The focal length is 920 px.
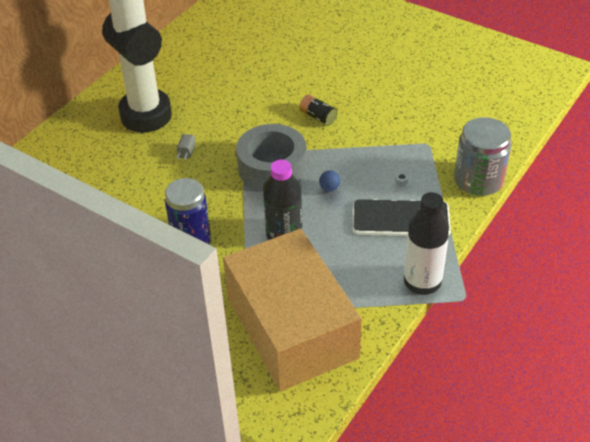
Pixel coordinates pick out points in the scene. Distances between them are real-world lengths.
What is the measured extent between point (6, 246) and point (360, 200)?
0.722 meters

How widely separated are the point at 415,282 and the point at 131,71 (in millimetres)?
596

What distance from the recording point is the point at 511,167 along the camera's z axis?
5.023 ft

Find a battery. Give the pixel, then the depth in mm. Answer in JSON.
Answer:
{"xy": [318, 110], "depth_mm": 1600}

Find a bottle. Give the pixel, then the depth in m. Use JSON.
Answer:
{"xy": [282, 201], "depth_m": 1.348}

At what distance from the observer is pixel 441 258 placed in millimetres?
1298

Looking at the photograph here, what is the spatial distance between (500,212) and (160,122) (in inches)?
46.51

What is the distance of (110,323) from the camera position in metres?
0.834

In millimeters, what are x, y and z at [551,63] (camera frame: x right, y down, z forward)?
(480, -294, 1722)

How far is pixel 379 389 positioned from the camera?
6.885ft

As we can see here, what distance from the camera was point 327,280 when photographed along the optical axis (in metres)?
1.250

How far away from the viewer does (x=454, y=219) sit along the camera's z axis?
4.761 feet

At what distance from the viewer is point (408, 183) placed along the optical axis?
150.8 cm

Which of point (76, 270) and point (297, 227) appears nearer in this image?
point (76, 270)

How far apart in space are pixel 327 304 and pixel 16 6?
28.16 inches

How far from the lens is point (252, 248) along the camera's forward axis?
129.4cm

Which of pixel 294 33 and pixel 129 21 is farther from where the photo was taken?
pixel 294 33

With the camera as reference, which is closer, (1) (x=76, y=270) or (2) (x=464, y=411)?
(1) (x=76, y=270)

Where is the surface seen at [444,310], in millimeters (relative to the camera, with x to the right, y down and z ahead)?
(366, 220, 2251)
